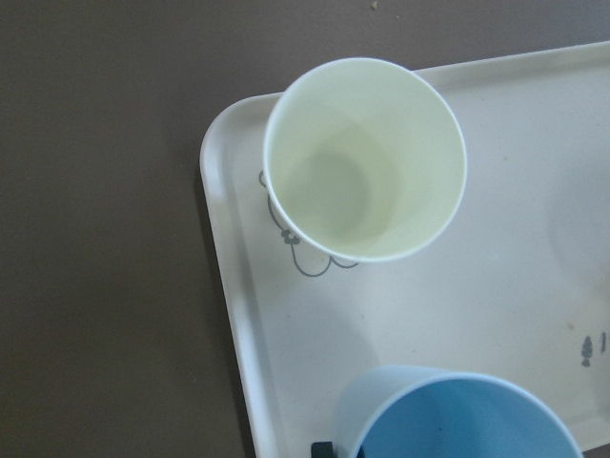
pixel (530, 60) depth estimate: 26.5 centimetres
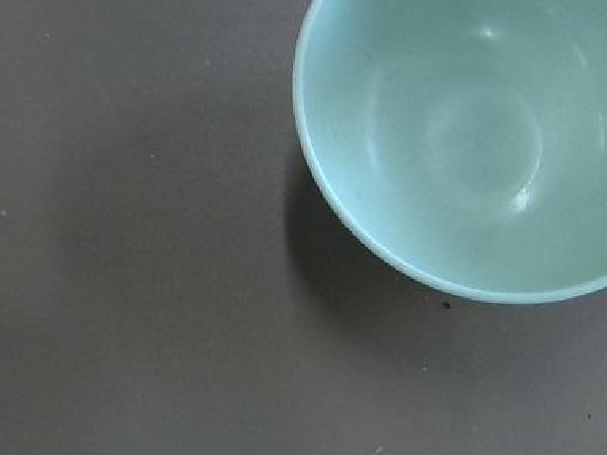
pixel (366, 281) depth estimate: 27.5 centimetres
